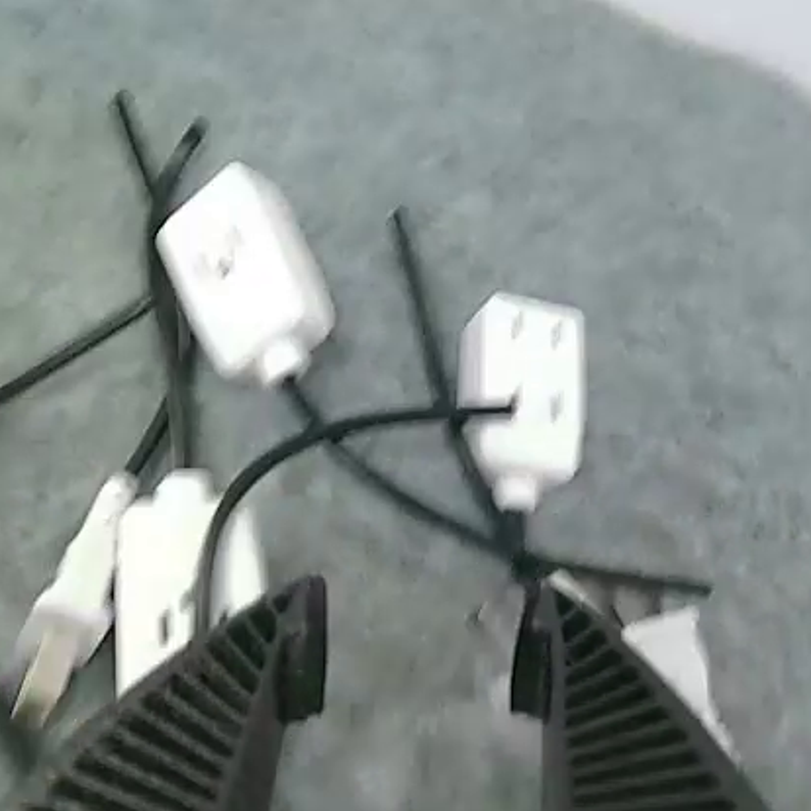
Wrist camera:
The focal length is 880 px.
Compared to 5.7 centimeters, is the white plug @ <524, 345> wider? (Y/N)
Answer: N
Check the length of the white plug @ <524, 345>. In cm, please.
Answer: 6.0 centimeters
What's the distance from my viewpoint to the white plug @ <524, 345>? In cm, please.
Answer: 24.0 centimeters
